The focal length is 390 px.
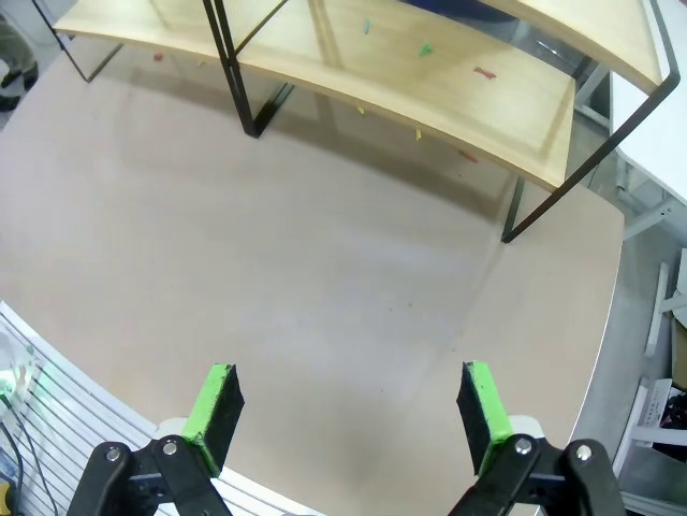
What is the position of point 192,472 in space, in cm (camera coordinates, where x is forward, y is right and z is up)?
(7.9, -3.6, -4.9)

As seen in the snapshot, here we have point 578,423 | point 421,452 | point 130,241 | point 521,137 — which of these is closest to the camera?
point 521,137

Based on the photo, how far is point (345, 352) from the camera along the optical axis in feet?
1.569

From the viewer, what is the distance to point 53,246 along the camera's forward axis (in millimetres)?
508

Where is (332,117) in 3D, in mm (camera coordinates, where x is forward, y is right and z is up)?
(566, -17, 226)

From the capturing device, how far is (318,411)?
18.06 inches

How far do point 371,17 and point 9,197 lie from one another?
701mm

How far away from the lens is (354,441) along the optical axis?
0.449 meters

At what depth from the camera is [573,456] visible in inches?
2.99

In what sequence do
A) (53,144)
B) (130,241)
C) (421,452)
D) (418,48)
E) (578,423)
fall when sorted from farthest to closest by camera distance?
(578,423) → (53,144) → (130,241) → (421,452) → (418,48)

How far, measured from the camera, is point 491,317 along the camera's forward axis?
49.1 centimetres

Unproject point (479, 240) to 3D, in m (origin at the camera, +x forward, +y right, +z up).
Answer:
(0.518, 0.189, 0.035)

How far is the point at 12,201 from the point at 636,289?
1.874m

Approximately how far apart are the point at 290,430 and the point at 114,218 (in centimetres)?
40.3

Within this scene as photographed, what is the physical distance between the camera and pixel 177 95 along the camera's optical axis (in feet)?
1.903

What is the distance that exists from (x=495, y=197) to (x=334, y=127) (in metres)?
0.261

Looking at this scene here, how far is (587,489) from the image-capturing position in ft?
0.216

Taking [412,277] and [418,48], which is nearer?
[418,48]

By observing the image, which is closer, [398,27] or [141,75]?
[398,27]

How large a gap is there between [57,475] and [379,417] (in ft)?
2.120

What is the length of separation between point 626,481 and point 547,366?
3.911 ft

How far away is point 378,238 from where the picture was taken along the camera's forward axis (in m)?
0.517
